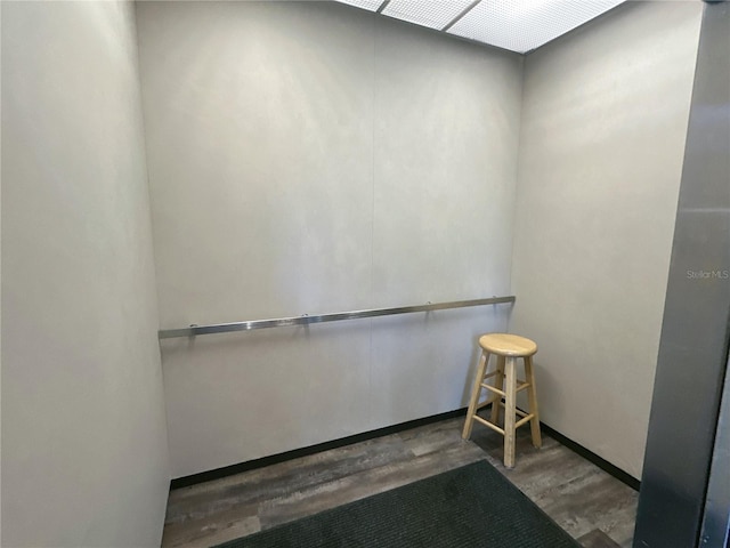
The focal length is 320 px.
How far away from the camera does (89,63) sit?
2.89 feet

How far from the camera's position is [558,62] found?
2.04 meters

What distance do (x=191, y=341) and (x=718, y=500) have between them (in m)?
2.18

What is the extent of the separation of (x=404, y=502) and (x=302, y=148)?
1.95m

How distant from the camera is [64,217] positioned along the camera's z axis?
0.71 metres

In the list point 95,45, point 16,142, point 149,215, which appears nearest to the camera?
point 16,142

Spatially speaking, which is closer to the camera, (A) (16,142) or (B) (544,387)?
(A) (16,142)

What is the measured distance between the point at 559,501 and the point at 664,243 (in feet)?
4.71

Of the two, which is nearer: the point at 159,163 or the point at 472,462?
the point at 159,163

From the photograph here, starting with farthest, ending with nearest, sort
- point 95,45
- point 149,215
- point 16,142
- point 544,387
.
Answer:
point 544,387 > point 149,215 > point 95,45 > point 16,142

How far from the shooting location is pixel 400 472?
1.91 metres

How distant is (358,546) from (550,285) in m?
1.88

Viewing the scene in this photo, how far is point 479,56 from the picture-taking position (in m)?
2.12

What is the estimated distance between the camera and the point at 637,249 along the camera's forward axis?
5.65 feet

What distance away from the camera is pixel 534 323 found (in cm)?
234

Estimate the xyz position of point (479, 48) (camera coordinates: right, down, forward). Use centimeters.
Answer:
(75, -147, 212)

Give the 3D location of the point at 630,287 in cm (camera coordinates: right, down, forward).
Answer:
(144, 7, 176)

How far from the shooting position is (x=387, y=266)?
2.07 m

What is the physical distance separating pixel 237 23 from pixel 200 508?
2.42 meters

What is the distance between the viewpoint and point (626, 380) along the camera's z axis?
5.91 feet

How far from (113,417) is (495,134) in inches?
99.3

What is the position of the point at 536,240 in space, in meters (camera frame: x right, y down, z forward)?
(1.21, -0.24, 2.28)

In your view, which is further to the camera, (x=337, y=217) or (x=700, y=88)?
(x=337, y=217)
